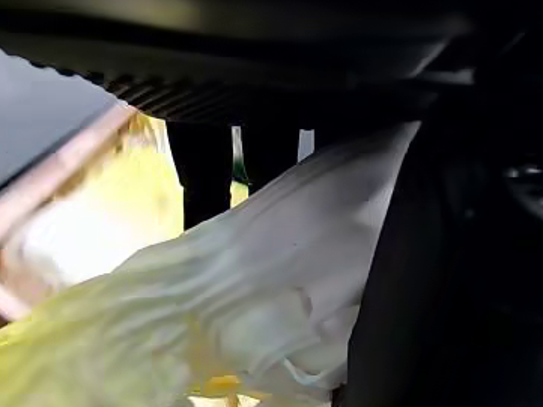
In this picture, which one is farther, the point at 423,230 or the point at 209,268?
the point at 209,268

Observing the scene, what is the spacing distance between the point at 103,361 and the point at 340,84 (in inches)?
3.51

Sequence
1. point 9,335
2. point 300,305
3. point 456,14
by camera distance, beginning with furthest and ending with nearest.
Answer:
point 9,335, point 300,305, point 456,14

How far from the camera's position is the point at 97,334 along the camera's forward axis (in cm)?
11.3

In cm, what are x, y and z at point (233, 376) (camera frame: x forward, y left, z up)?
(10.4, 0.9, -4.0)

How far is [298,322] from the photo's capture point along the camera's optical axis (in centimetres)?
9.6

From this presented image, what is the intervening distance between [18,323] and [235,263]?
0.206ft

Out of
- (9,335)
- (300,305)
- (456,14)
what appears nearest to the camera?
(456,14)

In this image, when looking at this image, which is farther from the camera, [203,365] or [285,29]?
[203,365]

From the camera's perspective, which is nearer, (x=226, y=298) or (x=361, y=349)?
(x=361, y=349)

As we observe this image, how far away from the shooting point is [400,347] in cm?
5.8

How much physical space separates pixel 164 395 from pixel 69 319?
3.0 cm

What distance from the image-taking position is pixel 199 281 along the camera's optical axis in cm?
10.5

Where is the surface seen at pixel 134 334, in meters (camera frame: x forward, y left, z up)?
(0.110, 0.032, -0.031)

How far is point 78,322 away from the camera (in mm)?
114

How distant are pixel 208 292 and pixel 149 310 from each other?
1.6 cm

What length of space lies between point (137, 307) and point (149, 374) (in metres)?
0.017

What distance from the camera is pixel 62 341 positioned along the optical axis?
4.53 inches

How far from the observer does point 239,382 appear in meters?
0.104

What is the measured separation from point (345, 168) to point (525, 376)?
0.051 metres

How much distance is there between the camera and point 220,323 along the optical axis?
0.103m

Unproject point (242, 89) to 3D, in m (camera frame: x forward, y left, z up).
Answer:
(0.072, 0.004, 0.017)

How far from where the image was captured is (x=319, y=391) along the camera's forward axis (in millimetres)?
99
